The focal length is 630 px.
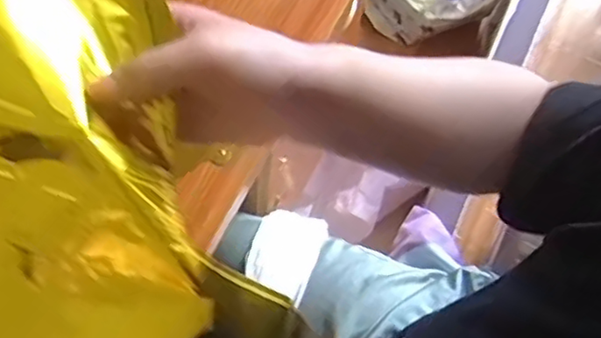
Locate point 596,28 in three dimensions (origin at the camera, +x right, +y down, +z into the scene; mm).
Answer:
(457, -220, 1017)

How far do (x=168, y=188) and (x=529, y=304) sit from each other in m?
0.184

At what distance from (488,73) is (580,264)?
0.178 metres

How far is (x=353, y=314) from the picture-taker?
2.122ft

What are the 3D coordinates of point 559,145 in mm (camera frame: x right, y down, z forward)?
(153, -14, 389)

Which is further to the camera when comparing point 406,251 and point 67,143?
point 406,251

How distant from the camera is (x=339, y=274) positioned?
0.672 meters

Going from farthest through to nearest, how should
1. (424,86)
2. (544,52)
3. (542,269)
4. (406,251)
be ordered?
(544,52) > (406,251) > (424,86) > (542,269)

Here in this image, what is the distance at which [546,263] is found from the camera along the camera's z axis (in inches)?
12.51

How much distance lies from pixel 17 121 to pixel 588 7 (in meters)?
1.183

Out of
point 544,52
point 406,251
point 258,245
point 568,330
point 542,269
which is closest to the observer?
point 568,330

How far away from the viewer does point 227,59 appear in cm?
31.5

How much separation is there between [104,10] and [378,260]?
1.497 ft

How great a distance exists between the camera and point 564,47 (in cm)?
98.7

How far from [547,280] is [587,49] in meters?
0.784

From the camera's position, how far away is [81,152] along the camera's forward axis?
29.4 centimetres

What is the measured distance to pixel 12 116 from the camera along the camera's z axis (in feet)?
0.907

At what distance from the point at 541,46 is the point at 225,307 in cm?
77.5

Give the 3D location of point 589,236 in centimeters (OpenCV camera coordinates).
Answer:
(13.2, 3.1, 30.3)

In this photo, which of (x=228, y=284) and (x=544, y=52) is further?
(x=544, y=52)

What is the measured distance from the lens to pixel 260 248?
2.289 feet

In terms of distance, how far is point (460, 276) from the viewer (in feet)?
2.196
